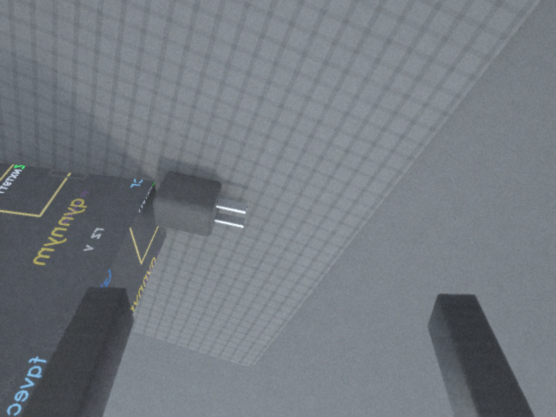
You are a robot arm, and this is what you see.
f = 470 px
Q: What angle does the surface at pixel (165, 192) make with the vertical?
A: 1°
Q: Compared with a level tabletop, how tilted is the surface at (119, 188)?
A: 90°
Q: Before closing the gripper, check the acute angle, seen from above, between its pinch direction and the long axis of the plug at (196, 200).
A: 8°
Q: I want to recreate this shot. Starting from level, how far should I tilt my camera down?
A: 44°
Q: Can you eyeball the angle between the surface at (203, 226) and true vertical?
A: 88°
